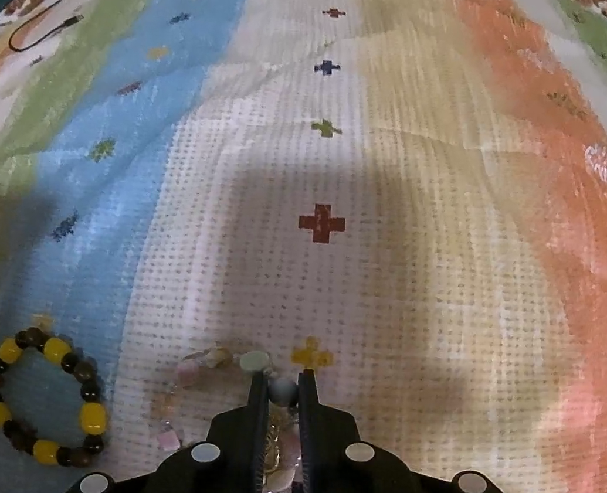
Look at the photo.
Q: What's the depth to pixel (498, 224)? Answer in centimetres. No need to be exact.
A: Somewhere near 16 centimetres.
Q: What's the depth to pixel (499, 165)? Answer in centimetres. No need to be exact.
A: Somewhere near 17 centimetres.
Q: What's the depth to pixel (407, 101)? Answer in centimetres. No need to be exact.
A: Somewhere near 19 centimetres.
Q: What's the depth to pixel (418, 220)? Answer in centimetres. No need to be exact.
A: Somewhere near 16 centimetres.
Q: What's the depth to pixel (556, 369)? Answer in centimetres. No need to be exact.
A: Somewhere near 12 centimetres.
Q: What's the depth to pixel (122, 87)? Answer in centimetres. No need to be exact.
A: Somewhere near 23 centimetres.
